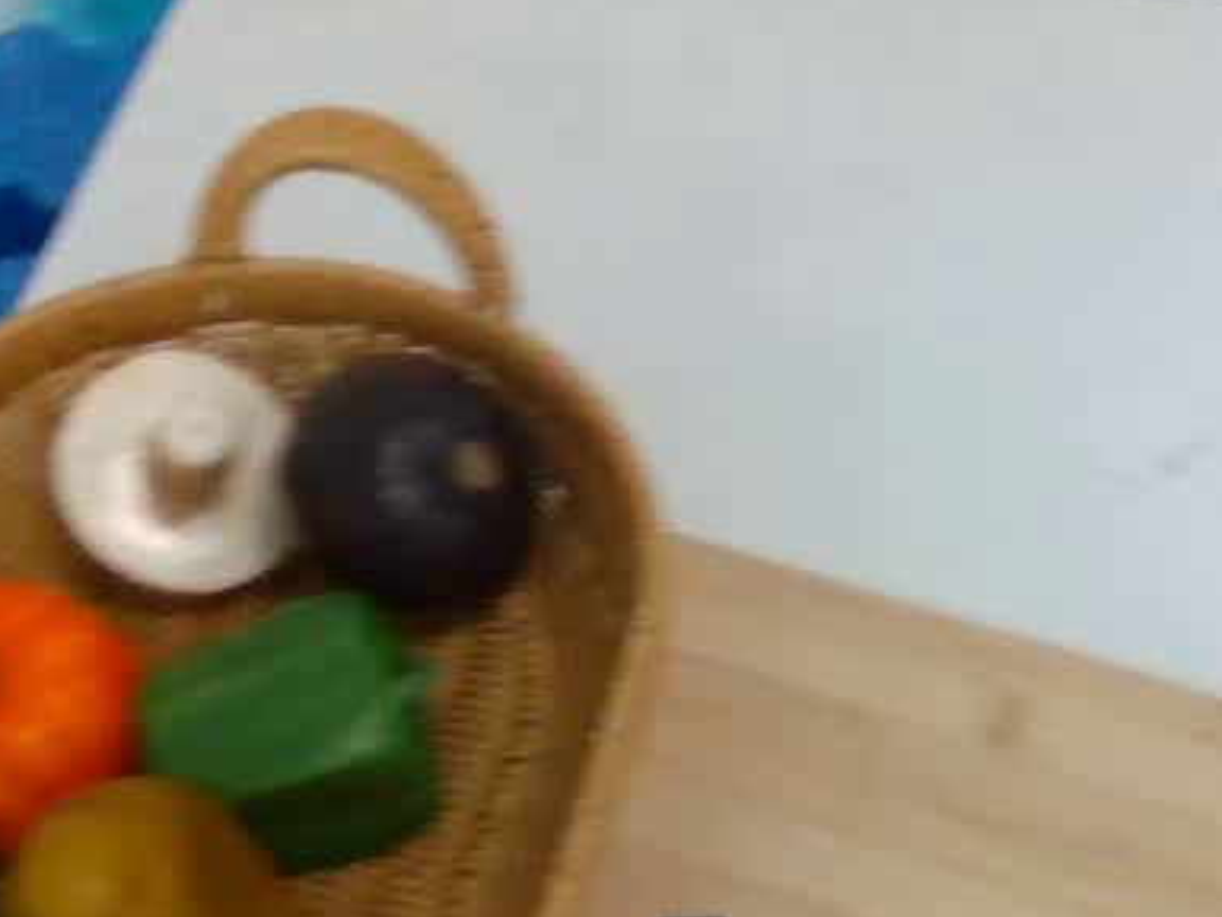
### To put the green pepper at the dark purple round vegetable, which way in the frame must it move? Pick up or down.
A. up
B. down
A

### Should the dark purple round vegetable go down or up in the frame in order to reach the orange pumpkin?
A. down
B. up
A

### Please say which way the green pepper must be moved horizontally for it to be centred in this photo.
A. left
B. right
B

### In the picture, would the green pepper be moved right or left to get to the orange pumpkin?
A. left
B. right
A

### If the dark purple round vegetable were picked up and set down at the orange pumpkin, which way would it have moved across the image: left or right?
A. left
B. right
A

